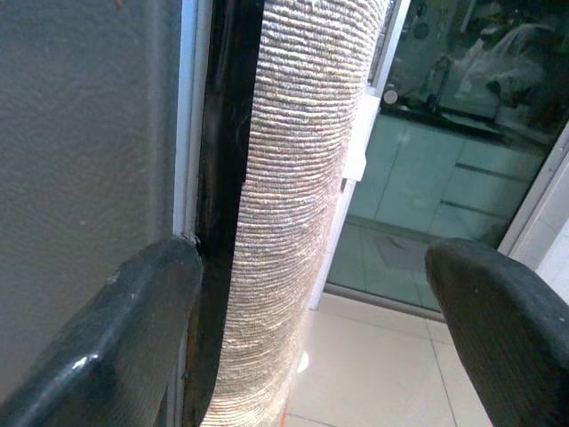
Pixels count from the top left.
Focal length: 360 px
**Question:** Camera distance of the spot at pixel (89, 372) (centimetres)? Digits only.
**Answer:** 5.5

**Question:** Camera distance of the spot at pixel (180, 131) (centimetres)? Digits only.
**Answer:** 8.7

**Question:** Camera distance of the spot at pixel (88, 40) (centimetres)? Digits only.
**Answer:** 8.5

**Question:** Camera distance of the spot at pixel (37, 253) (centimetres)? Digits only.
**Answer:** 11.1

**Question:** Camera distance of the spot at pixel (477, 249) (centimetres)? Digits only.
**Answer:** 8.3

